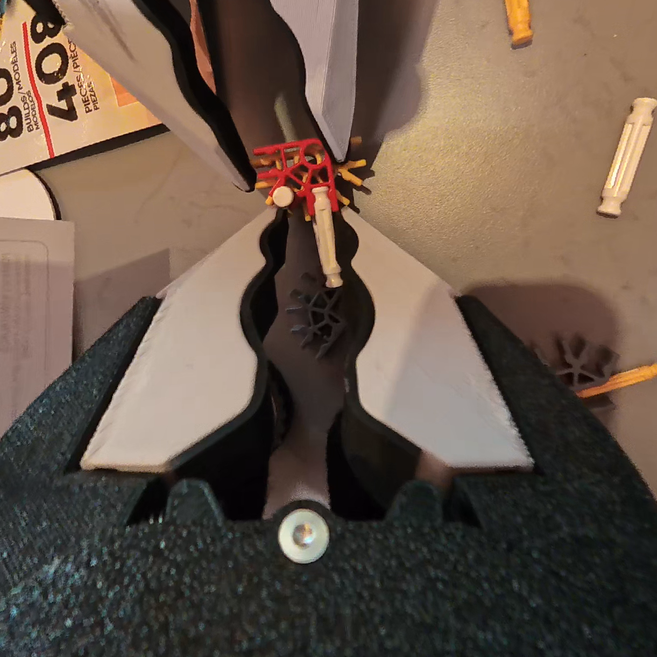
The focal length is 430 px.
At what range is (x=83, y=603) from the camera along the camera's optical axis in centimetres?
5.0

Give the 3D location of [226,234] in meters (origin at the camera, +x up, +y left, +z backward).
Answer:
(0.039, 0.041, -0.167)

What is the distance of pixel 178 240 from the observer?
6.83 inches

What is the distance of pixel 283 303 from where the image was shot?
0.548ft

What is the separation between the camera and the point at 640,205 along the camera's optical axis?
0.127 m

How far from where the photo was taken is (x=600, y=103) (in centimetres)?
12.3

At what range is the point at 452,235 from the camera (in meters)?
0.144

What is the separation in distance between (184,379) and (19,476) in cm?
2.6

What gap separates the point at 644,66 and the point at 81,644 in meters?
0.173

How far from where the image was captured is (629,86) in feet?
0.395

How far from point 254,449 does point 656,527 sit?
5.7cm

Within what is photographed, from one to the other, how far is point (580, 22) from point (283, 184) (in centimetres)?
10.2

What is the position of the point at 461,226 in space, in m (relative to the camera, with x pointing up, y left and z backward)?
(0.035, -0.044, -0.142)

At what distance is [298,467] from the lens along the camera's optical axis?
18.0 cm

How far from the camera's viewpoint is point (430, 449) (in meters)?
0.069

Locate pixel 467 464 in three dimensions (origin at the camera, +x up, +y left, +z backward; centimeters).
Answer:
(-1.9, -2.0, -6.8)
